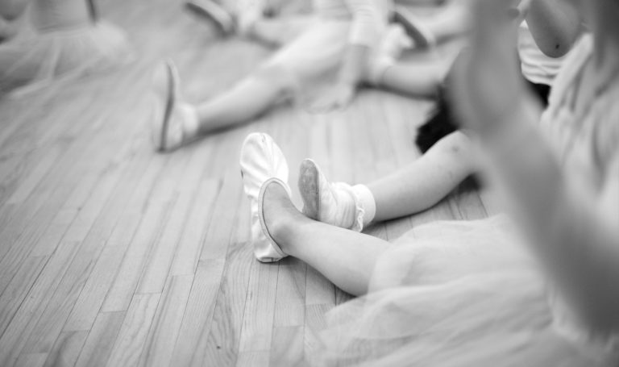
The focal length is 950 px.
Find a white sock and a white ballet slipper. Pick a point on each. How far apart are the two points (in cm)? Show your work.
White sock: at (366, 202), depth ≈ 131.9 cm
White ballet slipper: at (255, 185), depth ≈ 131.9 cm
Difference in the image plane ≈ 15.7 cm
Depth difference = 131.9 − 131.9 = 0.0 cm
Distance = √(difference in the image plane² + depth difference²) = √(15.7² + 0.0²) = 15.7 cm
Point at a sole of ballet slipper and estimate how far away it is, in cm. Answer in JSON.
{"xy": [168, 102], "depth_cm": 162.1}
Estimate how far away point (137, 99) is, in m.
1.92
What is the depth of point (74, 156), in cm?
166.7
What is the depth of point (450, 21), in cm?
210.8
